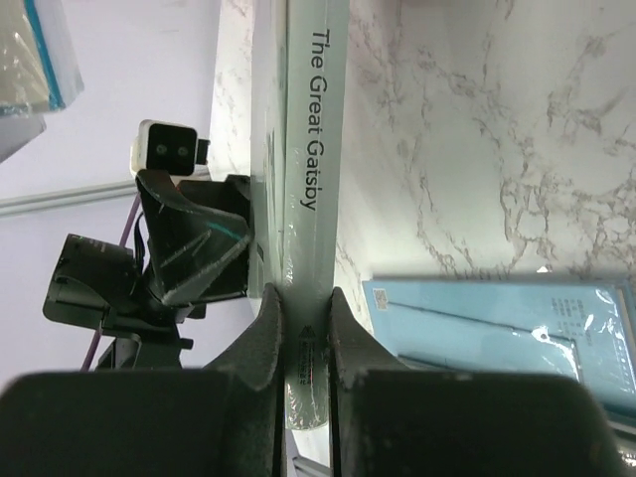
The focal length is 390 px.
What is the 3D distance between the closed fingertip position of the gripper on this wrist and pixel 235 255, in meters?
0.10

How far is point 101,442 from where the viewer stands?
0.03 metres

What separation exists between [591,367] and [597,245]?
5.7 cm

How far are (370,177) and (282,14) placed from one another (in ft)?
0.76

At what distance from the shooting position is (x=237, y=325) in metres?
0.93

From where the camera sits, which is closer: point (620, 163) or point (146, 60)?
point (620, 163)

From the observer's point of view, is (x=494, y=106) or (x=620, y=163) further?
(x=494, y=106)

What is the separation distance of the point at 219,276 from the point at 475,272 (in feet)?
0.56

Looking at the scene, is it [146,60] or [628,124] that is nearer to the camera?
[628,124]

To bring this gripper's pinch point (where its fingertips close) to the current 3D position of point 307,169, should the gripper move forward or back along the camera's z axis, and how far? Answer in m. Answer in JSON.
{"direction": "back", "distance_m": 0.037}

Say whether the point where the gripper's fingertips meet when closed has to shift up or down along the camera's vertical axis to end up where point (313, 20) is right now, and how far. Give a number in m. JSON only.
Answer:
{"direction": "up", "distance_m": 0.078}

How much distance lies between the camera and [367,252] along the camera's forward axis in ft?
1.18

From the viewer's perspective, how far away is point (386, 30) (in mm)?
268

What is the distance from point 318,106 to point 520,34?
0.450 feet

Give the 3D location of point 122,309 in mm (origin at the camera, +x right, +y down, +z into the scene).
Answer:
(-162, 59, 324)

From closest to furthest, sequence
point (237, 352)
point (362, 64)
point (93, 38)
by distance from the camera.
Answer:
point (237, 352), point (362, 64), point (93, 38)

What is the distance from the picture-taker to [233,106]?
2.143 ft

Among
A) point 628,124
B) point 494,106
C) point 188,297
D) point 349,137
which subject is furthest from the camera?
point 349,137

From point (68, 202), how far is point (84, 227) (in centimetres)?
7.0

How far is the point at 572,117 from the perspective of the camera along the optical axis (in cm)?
17.1

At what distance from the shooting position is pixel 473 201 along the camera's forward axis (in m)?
0.23

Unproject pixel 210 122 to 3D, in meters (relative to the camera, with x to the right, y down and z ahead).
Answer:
(-0.238, -0.262, 0.870)

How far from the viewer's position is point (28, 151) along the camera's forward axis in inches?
29.69

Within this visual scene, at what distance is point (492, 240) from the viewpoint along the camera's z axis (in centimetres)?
22.7

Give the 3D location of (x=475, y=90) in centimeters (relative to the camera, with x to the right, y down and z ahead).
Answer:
(8.8, -8.2, 21.3)

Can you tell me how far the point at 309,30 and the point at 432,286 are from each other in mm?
205

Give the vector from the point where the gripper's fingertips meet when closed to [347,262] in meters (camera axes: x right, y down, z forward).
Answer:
(0.034, 0.004, 0.251)
